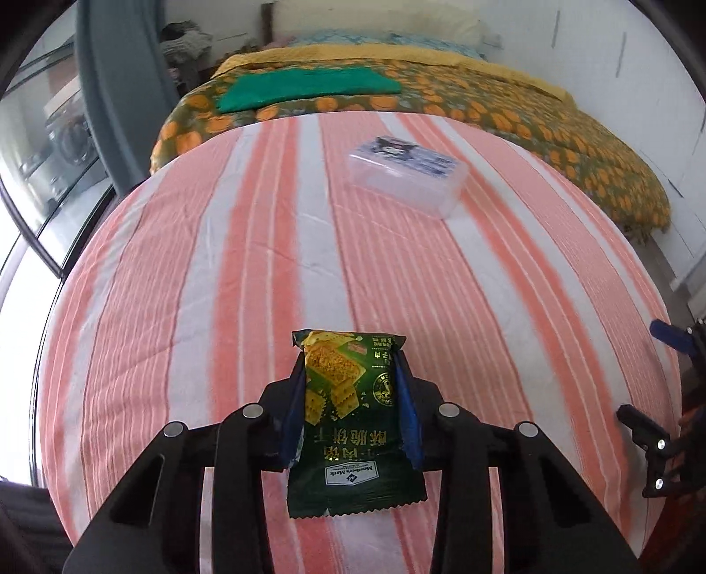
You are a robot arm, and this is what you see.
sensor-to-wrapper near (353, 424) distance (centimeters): 9.6
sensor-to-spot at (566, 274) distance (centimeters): 17.1
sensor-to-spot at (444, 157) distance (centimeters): 19.6
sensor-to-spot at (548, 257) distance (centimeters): 18.0
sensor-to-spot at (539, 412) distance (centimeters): 11.4
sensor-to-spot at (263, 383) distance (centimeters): 12.6
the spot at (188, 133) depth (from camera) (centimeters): 32.2
